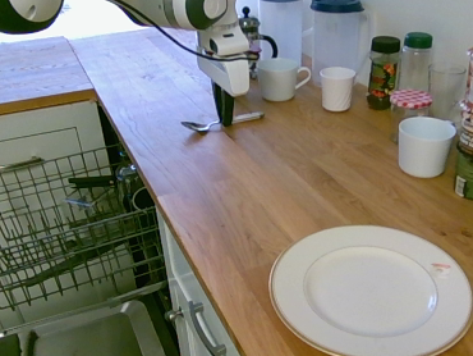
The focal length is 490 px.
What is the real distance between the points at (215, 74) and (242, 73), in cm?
9.4
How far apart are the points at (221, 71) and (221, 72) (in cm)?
0.3
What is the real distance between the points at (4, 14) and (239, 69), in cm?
49.5
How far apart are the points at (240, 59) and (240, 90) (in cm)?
5.8
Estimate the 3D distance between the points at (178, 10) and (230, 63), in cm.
13.8
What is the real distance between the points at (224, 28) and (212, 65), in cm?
9.5
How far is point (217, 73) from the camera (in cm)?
100.8
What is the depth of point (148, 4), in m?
0.87
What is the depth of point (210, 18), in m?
0.87
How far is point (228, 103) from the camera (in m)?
1.04
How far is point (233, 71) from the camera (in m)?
0.95
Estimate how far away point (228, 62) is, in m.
0.94
